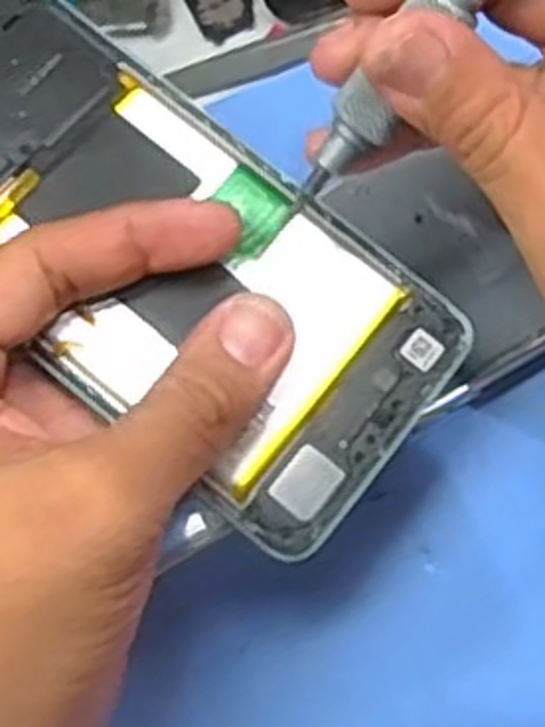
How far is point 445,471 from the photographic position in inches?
13.29

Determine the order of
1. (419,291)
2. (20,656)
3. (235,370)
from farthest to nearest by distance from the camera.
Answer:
(419,291), (235,370), (20,656)

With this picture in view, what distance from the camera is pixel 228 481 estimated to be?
0.960 ft

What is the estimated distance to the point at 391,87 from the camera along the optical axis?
0.25 metres

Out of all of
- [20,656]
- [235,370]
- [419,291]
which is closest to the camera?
[20,656]

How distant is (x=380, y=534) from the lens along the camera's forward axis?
333 mm

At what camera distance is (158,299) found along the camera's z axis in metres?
0.30

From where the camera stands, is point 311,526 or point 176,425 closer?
point 176,425

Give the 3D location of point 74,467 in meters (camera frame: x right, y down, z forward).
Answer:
(-0.038, 0.020, 0.245)

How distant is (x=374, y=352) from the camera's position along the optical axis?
30.2 cm

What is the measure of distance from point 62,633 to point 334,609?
0.10m

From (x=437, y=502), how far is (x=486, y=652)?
1.59 inches

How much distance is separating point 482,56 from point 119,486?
0.11 m

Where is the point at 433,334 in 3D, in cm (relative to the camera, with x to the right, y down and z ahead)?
(4.0, -0.7, 30.3)

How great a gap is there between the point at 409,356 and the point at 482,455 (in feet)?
0.17

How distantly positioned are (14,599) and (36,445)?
0.04 m

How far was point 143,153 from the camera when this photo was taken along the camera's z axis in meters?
0.31

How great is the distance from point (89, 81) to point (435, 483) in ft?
0.47

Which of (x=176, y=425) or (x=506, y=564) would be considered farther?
(x=506, y=564)

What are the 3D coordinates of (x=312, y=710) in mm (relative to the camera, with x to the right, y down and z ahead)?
(11, 87, 323)

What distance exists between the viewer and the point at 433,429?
0.34 metres

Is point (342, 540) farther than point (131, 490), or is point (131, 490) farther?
point (342, 540)

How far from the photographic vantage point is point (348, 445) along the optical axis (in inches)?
11.62
